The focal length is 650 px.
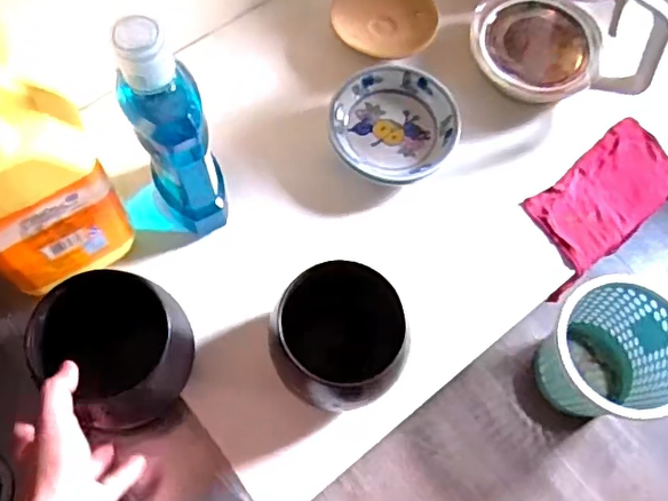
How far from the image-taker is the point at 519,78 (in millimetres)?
763

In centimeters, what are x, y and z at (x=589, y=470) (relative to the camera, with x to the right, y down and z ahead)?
(59.1, 50.9, 149.1)

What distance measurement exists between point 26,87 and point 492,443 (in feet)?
4.255

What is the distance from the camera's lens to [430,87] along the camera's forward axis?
0.748 meters

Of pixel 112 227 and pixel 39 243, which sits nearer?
pixel 39 243

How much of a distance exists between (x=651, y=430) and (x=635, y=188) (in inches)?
40.49

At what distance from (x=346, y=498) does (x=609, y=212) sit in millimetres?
915

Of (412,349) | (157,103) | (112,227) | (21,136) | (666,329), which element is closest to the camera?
(21,136)

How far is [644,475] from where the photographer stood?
149.9 centimetres

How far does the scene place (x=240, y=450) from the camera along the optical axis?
0.638 metres

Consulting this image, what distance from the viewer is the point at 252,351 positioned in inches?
26.85

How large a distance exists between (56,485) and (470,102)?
1.969ft

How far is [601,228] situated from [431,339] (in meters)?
0.232

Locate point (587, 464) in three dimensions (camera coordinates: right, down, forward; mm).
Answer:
(587, 497, 1494)

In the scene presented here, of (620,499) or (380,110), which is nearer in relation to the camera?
(380,110)

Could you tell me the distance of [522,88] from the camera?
769 mm

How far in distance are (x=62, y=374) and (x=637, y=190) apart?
2.099 feet

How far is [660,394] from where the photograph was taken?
52.95 inches

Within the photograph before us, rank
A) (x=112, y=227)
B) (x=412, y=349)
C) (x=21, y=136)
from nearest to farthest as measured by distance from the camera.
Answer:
(x=21, y=136)
(x=112, y=227)
(x=412, y=349)

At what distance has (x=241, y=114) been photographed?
79.1 centimetres

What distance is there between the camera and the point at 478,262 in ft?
2.433

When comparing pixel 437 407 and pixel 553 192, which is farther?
pixel 437 407

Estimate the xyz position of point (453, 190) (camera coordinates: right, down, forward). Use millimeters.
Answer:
(140, -70, 755)
